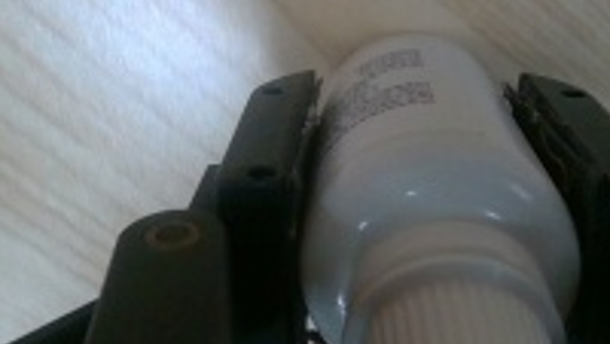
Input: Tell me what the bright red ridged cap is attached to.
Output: The ridged cap is white, not red; it's on a bottle.
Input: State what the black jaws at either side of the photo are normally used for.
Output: Gripping and holding objects
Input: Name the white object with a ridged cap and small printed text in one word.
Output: Bottle
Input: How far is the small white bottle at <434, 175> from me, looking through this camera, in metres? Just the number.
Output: 0.070
